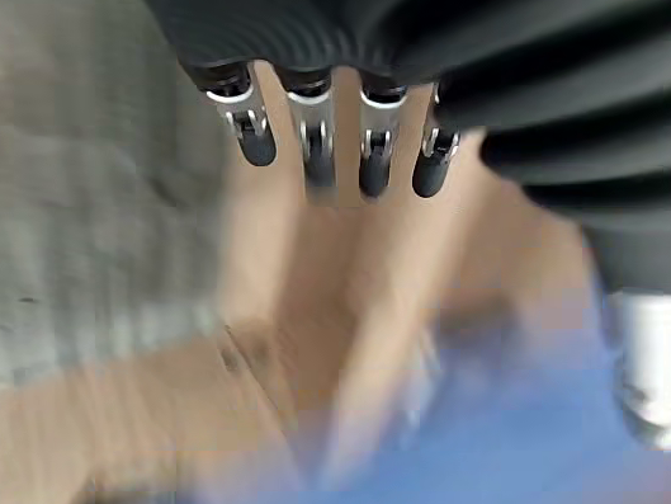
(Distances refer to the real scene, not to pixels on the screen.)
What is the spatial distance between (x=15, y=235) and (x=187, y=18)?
2.511 ft

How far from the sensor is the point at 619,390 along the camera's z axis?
14.4 centimetres

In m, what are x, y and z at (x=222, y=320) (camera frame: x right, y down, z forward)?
(-0.263, 0.162, 0.929)

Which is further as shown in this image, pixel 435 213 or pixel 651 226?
pixel 435 213

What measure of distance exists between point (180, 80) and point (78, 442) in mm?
614

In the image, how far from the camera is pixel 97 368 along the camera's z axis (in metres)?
0.769

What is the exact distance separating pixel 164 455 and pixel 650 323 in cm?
72.6

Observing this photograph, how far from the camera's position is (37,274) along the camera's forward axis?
2.344 ft

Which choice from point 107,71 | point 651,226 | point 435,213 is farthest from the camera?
point 107,71

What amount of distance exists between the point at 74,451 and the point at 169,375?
0.193 meters

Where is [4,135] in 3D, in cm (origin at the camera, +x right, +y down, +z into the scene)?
(-46.4, -16.2, 59.4)

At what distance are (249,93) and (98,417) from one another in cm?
75.7

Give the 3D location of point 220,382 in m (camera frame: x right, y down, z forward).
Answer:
(-0.230, 0.263, 0.784)

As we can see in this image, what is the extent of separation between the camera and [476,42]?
0.173ft

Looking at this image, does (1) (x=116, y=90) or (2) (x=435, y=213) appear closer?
(2) (x=435, y=213)

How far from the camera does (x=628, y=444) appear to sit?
22.8 cm

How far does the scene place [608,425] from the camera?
233mm

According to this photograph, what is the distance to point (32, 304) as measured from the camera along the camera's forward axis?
736 millimetres

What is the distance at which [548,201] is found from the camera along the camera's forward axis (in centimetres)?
8.1

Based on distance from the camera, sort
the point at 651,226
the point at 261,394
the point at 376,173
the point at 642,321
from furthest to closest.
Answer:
the point at 261,394 > the point at 376,173 > the point at 642,321 > the point at 651,226

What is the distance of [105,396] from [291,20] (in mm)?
829

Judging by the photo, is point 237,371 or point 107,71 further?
point 237,371

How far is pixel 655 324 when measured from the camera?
10.6 centimetres
